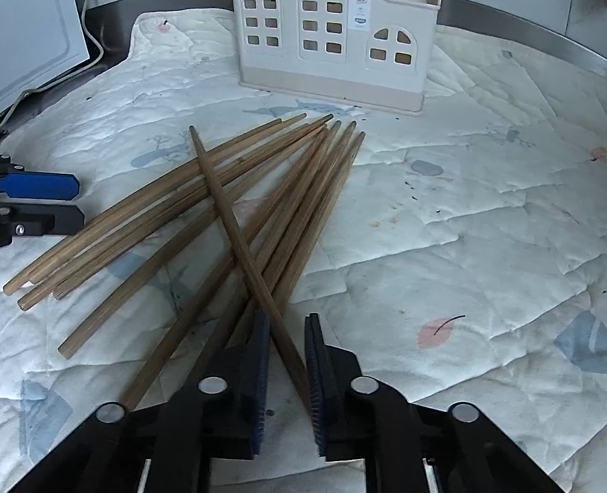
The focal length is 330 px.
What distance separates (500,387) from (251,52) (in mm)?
331

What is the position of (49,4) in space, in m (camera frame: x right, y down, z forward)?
(-0.437, -0.426, 0.331)

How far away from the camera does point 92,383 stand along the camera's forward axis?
11.8 centimetres

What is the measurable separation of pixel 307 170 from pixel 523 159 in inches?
7.59

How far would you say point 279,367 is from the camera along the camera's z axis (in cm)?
12.7

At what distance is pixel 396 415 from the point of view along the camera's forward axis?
0.215 feet

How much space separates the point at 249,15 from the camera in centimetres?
25.4

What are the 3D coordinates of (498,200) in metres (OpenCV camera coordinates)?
(0.134, -0.030, 0.198)

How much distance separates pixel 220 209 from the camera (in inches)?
7.20

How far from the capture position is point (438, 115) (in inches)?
10.91

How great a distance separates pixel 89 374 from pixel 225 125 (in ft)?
0.693

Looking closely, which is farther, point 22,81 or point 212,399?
point 22,81

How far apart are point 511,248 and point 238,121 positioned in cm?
22.6

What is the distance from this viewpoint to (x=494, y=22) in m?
0.245

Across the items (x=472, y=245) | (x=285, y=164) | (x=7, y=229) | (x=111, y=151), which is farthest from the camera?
(x=111, y=151)

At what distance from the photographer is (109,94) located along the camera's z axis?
0.332m

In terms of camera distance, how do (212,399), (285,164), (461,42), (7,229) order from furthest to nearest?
(461,42) > (285,164) > (7,229) > (212,399)

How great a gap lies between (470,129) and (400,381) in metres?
0.242

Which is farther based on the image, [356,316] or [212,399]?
[356,316]

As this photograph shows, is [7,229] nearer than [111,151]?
Yes

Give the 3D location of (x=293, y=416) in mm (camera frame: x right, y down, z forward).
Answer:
(-3, 64, 115)

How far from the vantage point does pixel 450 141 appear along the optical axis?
24.6cm

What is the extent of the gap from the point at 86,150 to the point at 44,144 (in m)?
0.083
